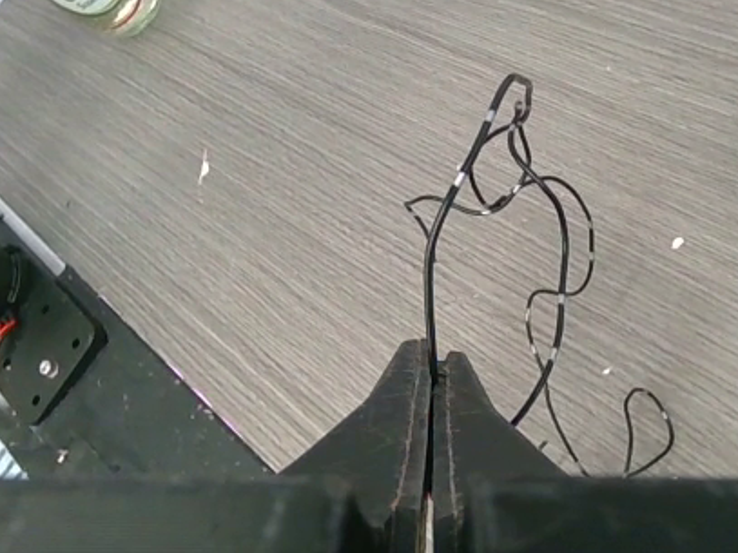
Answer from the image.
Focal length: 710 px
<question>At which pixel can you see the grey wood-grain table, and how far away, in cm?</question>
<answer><225, 209>, 41.9 centimeters</answer>
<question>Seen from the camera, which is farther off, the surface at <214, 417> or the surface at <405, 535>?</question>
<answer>the surface at <214, 417></answer>
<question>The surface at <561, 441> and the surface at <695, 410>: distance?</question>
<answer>5.5 centimeters</answer>
